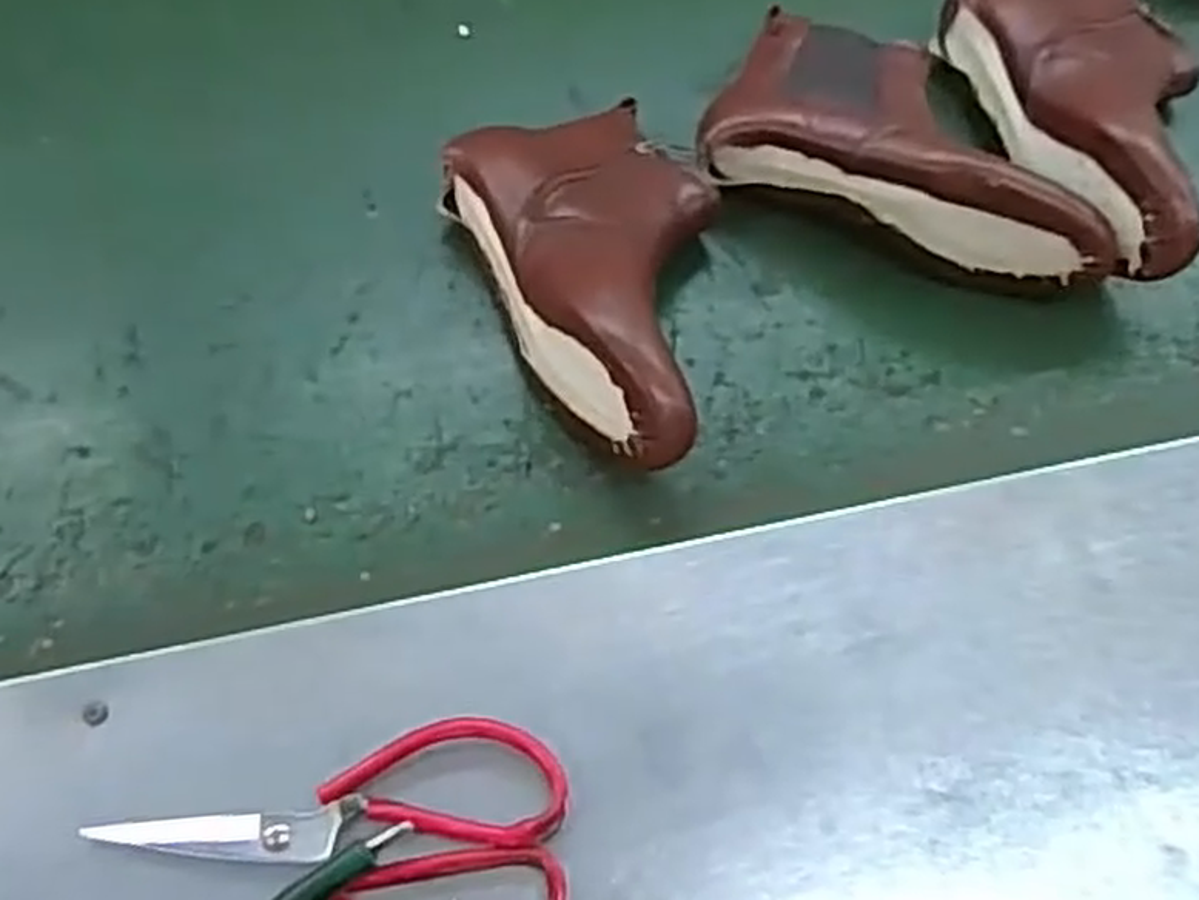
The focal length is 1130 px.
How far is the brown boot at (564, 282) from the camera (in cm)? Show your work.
Endpoints: (489, 126), (669, 466)
True span ≈ 22.1 cm
Span in the image = sqrt((669 - 489)^2 + (466 - 126)^2) = 385 px
Distance from the camera = focal length * true span / span in the image = 1130 * 22.1 / 385 = 64.9 cm
